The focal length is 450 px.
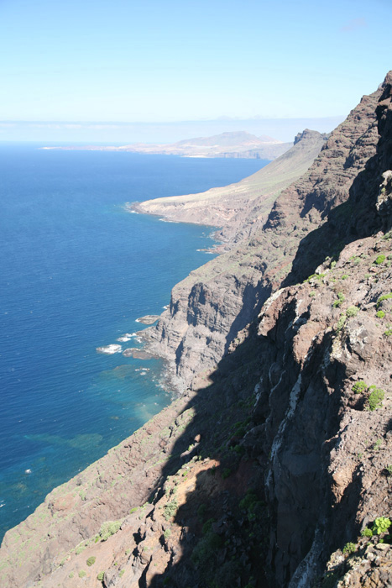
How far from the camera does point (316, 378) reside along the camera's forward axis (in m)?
20.6

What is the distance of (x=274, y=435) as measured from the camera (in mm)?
26766

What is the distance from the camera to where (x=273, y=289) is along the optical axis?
75.7 m

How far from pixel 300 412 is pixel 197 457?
21.5 metres

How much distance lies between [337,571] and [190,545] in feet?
59.0

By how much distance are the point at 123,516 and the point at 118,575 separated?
16282mm

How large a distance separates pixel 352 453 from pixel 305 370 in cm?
661

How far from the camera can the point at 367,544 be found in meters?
12.5

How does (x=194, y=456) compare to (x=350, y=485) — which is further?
(x=194, y=456)

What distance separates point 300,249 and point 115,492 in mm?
35135

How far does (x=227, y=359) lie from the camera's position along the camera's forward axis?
6444cm

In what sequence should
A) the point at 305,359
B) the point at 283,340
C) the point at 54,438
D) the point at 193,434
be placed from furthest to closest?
the point at 54,438, the point at 193,434, the point at 283,340, the point at 305,359

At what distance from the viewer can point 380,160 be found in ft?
140

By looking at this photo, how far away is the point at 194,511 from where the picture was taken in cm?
3100

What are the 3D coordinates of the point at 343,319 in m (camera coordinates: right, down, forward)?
(6.90, 1.20, 21.11)

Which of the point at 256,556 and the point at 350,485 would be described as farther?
the point at 256,556

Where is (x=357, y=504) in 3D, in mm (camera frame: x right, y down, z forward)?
(4990, 6510, 13992)

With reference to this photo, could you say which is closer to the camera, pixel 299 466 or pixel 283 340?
pixel 299 466

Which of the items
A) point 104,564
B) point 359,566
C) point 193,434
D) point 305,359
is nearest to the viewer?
point 359,566

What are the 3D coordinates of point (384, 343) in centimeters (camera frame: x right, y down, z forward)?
(761, 198, 1822)

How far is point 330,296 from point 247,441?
13.1m

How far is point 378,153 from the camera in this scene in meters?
44.1

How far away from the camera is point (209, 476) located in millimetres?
33375
